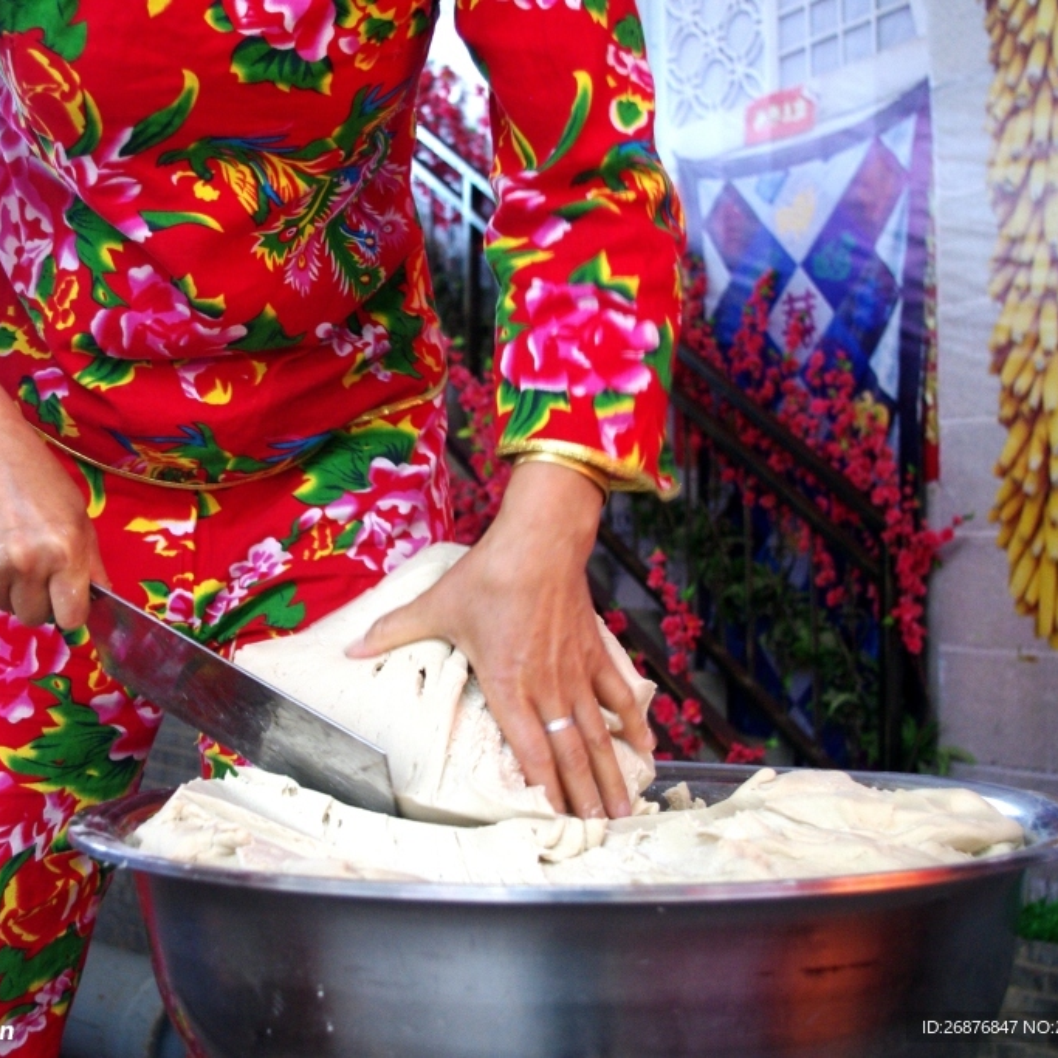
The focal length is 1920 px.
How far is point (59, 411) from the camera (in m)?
1.12
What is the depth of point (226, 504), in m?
1.15
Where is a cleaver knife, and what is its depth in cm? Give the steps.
Location: (234, 707)
Edge pixels: (89, 617), (397, 804)
Apparent size = sqrt((397 - 89)^2 + (804 - 617)^2) = 360 px
True size: about 17.8 cm
Distance = focal length * true size / apparent size = 1920 * 17.8 / 360 = 94.9 cm
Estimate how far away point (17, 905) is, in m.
1.18
